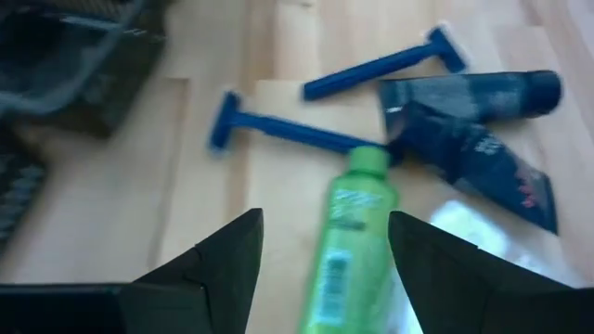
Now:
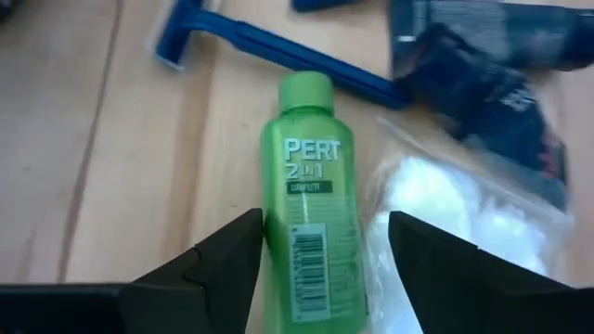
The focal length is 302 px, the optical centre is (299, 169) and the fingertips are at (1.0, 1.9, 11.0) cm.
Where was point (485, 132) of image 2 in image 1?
[469, 174]
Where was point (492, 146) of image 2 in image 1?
[477, 185]
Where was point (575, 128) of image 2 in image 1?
[558, 161]
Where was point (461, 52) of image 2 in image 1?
[433, 117]
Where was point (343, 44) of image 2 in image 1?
[344, 121]
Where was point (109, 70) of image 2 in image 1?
[176, 160]
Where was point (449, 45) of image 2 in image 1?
[422, 114]
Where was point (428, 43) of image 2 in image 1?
[405, 113]
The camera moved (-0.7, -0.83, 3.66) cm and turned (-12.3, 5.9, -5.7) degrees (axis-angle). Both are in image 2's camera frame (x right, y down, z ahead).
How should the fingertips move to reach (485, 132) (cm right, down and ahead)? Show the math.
Same point in image 1: (469, 174)
Lens distortion: small
With the camera's turn undone = (469, 174) rotated by (12.3, -5.9, 5.7) degrees = (434, 125)
Parallax in x = 434 - 485 = -51 px
Pixels from centre = 434 - 299 = 135 px
Depth = (focal length * move right - pixels from centre * move ahead) / parallax = (302 * (-0.7) - 135 * 3.66) / (-51) = (-211.4 - 494.1) / (-51) = -705.5 / (-51) = 13.8 cm
Right of the camera = (x - centre x) * depth / focal length = (485 - 299) * 13.8 / 302 = 8.5 cm
Down from the camera = (y - centre y) * depth / focal length = (132 - 169) * 13.8 / 302 = -1.7 cm
Offset = (right, down, depth) - fingertips = (8.5, -1.7, 13.8) - (1.0, 1.9, 11.0) = (7.5, -3.6, 2.8) cm
Between the fingers? no
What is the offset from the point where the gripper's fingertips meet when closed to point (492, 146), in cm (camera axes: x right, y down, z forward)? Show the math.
Same point in image 1: (477, 185)
Lens distortion: small
With the camera's turn undone = (477, 185) rotated by (12.3, -5.9, 5.7) degrees = (439, 136)
Parallax in x = 439 - 492 = -53 px
Pixels from centre = 439 - 299 = 140 px
Depth = (focal length * move right - pixels from centre * move ahead) / parallax = (302 * (-0.7) - 140 * 3.66) / (-53) = (-211.4 - 512.4) / (-53) = -723.8 / (-53) = 13.7 cm
Right of the camera = (x - centre x) * depth / focal length = (492 - 299) * 13.7 / 302 = 8.8 cm
Down from the camera = (y - centre y) * depth / focal length = (146 - 169) * 13.7 / 302 = -1.0 cm
Offset = (right, down, depth) - fingertips = (8.8, -1.0, 13.7) - (1.0, 1.9, 11.0) = (7.8, -2.9, 2.7) cm
Between the fingers? no
